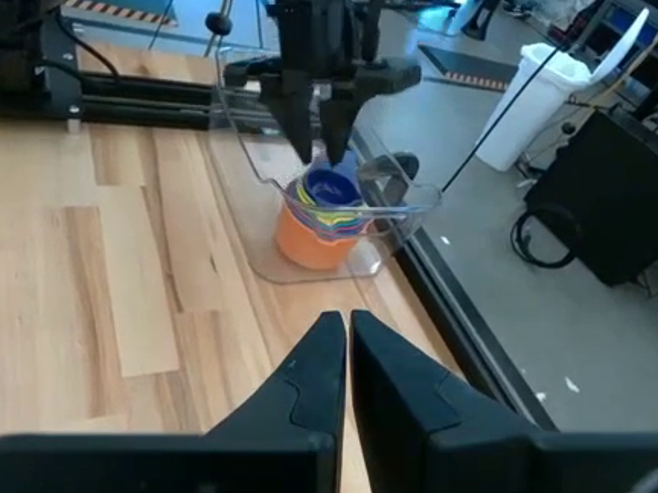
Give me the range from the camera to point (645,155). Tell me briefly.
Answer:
Approximately 212.0 cm.
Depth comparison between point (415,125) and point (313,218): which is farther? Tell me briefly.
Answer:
Point (415,125).
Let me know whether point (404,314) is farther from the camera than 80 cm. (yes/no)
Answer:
No.
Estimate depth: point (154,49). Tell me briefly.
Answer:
About 67.3 cm from the camera.
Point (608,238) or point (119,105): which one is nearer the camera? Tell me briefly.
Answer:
Point (119,105).
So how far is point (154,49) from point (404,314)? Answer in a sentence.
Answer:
The distance is about 49.9 cm.
